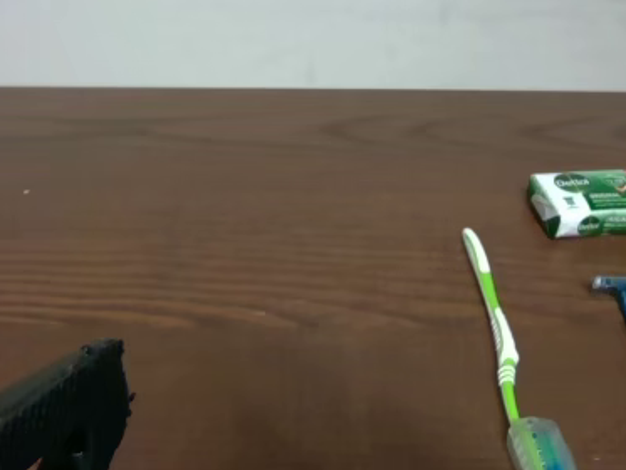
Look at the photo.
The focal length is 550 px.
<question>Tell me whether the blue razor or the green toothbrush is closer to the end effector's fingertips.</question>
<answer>the green toothbrush</answer>
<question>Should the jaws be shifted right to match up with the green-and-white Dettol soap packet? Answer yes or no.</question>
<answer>yes</answer>
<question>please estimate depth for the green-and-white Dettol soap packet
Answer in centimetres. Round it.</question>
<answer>39 cm</answer>
